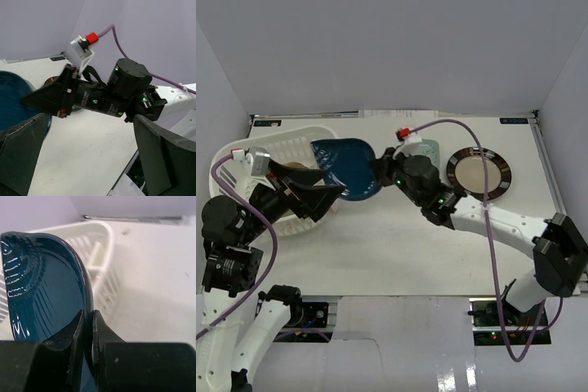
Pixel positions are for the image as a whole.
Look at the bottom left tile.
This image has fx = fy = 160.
depth diff the surface at 130,235 - the surface at 149,284 (cm)	12.3
measured depth of the plate located at 43,290 (cm)	19.0
lens-to-surface at 64,268 distance (cm)	16.9
camera-to-surface at 118,226 distance (cm)	60.3
the surface at 167,264 z distance from camera (cm)	43.7
depth at the surface at 60,229 (cm)	43.9
depth to the surface at 45,326 (cm)	18.8
